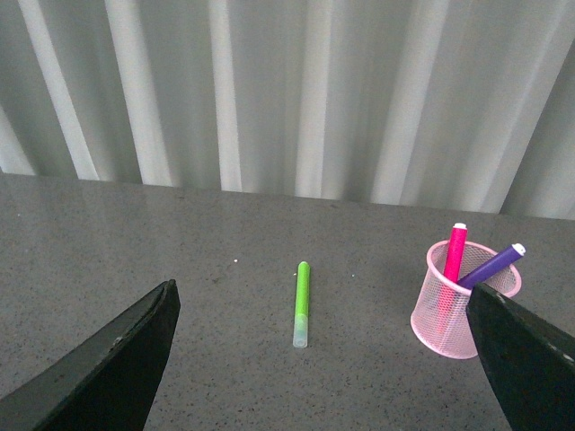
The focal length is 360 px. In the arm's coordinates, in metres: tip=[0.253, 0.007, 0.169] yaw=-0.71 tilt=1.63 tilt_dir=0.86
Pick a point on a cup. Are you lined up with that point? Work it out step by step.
Cup: at (449, 312)
Going straight down, the gripper lands: below the picture
Gap right in the picture ≈ 0.160 m
Gap up in the picture ≈ 0.197 m
Picture right, in the arm's axes = (cos(yaw), sin(yaw)) = (cos(-0.71), sin(-0.71)) = (0.758, -0.652)
Picture up, in the arm's axes = (-sin(yaw), cos(yaw)) = (0.652, 0.758)
Move = gap right × picture right + gap up × picture up = 0.160 × (0.758, -0.652) + 0.197 × (0.652, 0.758) = (0.250, 0.045) m
Goal = tip + move = (0.253, 0.007) + (0.250, 0.045) = (0.503, 0.052) m
Distance to move = √(0.250² + 0.045²) = 0.254 m
Lined up (within 0.02 m)? 0.254 ≥ 0.02, so no
